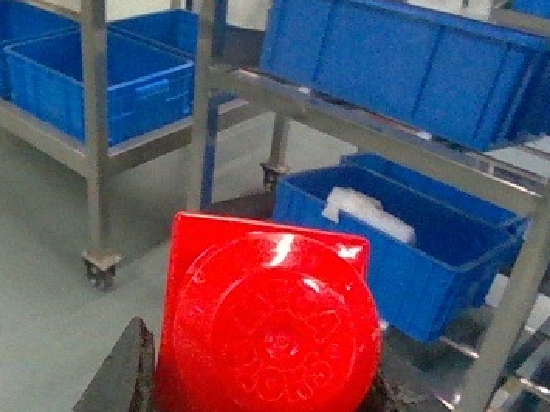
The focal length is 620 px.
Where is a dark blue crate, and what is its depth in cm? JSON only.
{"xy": [422, 284], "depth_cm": 113.9}
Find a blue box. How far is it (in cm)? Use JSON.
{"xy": [151, 79], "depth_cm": 152.5}
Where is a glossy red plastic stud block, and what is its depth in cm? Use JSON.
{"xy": [270, 322], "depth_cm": 7.9}
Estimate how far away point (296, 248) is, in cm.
8.7
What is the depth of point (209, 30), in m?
1.16
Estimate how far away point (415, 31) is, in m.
0.95
